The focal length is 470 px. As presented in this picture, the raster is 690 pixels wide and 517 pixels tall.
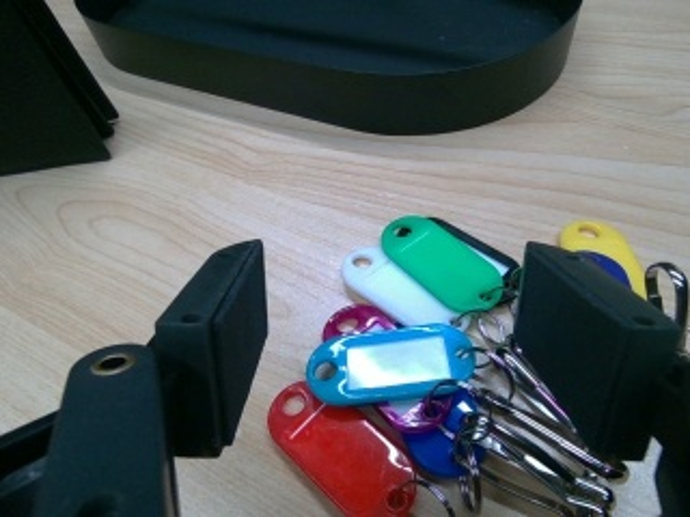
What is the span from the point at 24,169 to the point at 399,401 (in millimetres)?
212

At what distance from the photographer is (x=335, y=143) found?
8.24 inches

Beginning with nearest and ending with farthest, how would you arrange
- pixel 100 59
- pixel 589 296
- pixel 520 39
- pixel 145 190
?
1. pixel 589 296
2. pixel 145 190
3. pixel 520 39
4. pixel 100 59

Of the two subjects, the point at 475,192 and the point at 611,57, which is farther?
the point at 611,57

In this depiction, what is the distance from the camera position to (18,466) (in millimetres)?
64

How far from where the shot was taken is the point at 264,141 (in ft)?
0.713

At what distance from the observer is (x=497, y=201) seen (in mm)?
177

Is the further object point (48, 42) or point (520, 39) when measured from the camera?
point (520, 39)

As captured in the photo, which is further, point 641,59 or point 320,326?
point 641,59

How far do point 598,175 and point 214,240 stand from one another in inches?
5.91

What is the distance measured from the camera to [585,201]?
0.171 metres

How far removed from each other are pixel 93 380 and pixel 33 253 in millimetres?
160

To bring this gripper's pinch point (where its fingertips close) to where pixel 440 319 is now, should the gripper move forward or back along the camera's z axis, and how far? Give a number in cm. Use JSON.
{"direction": "forward", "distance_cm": 3.0}

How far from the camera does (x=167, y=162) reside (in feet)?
0.711

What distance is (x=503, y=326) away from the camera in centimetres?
13.8

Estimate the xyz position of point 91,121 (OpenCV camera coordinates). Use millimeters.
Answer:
(-116, -63, 216)

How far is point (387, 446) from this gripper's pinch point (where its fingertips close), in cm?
4.4

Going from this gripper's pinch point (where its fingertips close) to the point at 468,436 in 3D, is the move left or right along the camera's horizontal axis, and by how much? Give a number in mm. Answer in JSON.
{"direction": "right", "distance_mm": 20}

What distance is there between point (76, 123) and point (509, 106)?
19.3 cm

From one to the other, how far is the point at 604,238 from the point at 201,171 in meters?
0.164

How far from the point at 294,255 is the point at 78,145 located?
12.6cm

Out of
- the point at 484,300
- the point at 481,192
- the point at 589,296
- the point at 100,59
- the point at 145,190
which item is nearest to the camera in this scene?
the point at 589,296

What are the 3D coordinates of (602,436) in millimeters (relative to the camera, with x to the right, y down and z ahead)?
(41, 28, 73)

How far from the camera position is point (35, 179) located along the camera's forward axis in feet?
0.729

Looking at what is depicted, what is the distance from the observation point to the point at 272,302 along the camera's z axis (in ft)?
0.529

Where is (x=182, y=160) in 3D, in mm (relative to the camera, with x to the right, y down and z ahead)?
(-75, -45, 216)

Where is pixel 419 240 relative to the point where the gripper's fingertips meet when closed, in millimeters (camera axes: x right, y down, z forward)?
(15, -13, 48)
